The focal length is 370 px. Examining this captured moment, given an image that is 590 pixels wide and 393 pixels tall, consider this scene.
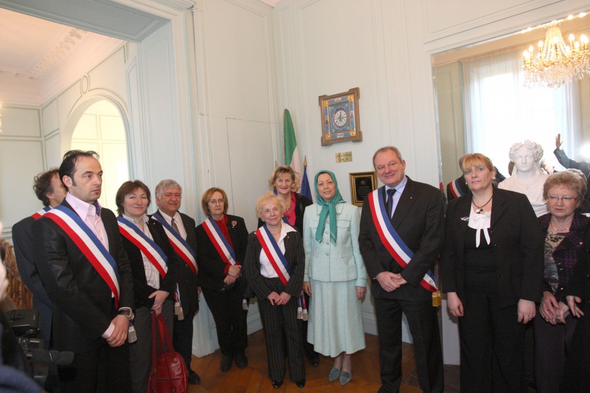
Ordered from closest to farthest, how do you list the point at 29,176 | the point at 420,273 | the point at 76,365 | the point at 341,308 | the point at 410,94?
the point at 76,365 < the point at 420,273 < the point at 341,308 < the point at 410,94 < the point at 29,176

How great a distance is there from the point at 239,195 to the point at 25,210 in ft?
16.6

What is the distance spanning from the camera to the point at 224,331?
2.71 metres

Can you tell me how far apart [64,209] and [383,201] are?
5.34 ft

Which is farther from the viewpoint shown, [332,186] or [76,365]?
[332,186]

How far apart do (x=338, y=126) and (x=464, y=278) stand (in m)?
1.80

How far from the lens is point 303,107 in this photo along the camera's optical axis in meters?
3.55

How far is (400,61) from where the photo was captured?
291cm

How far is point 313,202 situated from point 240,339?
150 cm

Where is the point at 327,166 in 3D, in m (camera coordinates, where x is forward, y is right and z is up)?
(3.42, 0.30, 0.28)

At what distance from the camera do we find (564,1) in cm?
221

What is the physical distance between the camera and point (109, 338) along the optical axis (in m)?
1.63

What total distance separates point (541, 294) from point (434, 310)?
54cm

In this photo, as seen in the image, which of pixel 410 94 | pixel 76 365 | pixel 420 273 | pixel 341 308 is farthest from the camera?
pixel 410 94

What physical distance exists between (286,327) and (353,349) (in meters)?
0.45

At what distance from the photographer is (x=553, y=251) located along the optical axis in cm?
183

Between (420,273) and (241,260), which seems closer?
(420,273)

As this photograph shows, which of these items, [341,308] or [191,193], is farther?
[191,193]

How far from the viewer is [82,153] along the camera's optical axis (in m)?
1.70

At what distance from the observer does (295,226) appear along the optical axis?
273cm

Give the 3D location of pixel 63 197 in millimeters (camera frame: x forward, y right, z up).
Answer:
(2129, -1352, -3)

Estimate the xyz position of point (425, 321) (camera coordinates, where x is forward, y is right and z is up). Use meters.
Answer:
(2.02, 0.72, -0.69)

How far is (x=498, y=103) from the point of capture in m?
2.46
